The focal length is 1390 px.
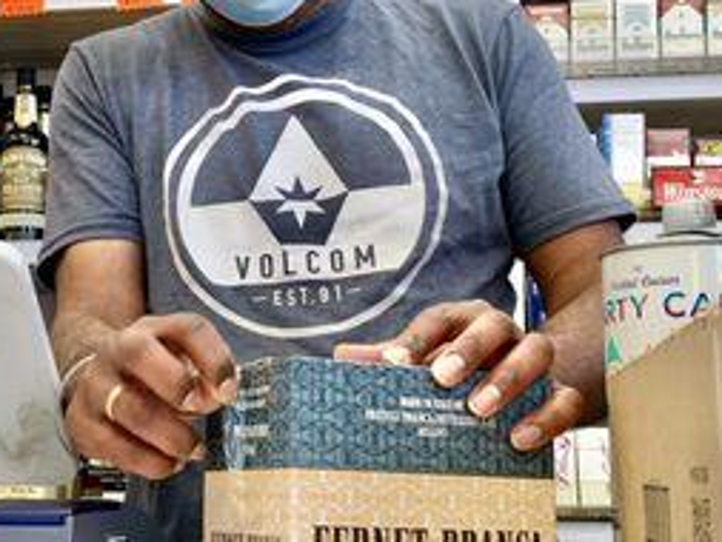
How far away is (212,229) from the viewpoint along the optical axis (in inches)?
54.9

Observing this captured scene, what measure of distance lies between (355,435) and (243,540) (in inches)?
3.4

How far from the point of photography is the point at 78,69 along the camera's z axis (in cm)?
151

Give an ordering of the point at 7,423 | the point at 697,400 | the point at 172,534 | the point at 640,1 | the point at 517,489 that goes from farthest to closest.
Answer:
the point at 640,1, the point at 172,534, the point at 7,423, the point at 517,489, the point at 697,400

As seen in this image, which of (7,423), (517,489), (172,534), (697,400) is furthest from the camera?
(172,534)

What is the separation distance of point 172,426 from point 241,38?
0.65 meters

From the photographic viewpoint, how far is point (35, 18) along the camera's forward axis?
2.49 m

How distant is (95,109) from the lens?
1.47 metres

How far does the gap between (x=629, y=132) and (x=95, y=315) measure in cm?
125

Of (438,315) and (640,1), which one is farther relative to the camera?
(640,1)

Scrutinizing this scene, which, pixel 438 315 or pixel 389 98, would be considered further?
pixel 389 98

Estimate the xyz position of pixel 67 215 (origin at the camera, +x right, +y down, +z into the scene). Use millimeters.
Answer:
(-310, -58, 1445)

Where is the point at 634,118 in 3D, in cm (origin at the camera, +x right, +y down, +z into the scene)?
(46, -26, 239)

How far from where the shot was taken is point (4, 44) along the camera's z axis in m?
2.67

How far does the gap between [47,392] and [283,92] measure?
0.48m

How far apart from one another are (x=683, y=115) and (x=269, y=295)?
1.39 metres

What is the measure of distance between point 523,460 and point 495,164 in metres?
0.67

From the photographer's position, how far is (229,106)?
4.68 feet

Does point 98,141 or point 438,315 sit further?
point 98,141

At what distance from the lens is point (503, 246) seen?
142 cm

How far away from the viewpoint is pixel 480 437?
747mm

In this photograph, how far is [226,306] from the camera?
4.52 feet

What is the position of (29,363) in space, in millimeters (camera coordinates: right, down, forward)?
(-249, 70, 1034)
